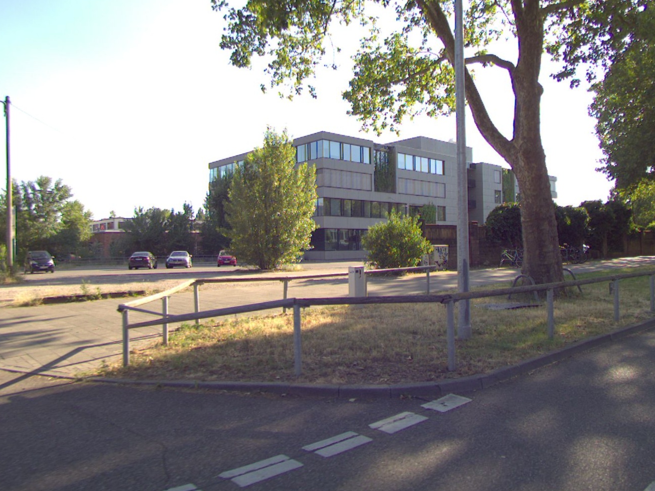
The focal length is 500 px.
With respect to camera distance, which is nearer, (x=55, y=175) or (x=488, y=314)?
(x=488, y=314)

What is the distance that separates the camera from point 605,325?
789 cm

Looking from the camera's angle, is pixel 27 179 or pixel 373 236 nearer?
pixel 373 236

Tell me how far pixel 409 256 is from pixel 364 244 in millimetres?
2061

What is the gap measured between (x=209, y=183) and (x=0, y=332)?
6665cm

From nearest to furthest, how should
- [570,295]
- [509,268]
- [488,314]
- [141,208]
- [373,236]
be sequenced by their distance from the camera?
[488,314] < [570,295] < [373,236] < [509,268] < [141,208]

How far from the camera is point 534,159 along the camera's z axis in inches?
465

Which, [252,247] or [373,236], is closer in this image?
[373,236]

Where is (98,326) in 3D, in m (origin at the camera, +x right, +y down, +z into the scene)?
(-4.28, 1.45, 9.23)

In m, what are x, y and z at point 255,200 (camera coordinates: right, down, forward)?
(-4.69, -2.86, 32.36)

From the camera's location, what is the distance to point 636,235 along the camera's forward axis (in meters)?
44.2

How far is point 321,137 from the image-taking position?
66.1 meters

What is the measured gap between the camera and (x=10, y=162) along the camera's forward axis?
23021mm

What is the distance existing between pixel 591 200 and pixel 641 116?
41.9ft

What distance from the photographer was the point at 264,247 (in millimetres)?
32338

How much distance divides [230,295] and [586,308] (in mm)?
8741

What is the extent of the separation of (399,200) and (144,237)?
37172mm

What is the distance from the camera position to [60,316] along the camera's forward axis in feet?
34.9

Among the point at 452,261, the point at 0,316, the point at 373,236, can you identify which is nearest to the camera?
the point at 0,316

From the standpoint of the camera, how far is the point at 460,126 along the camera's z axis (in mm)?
7043

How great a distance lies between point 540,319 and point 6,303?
13.1 m

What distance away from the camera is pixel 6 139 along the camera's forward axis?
75.1ft

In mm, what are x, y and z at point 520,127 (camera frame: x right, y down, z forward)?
(4750, -2809, 12306)
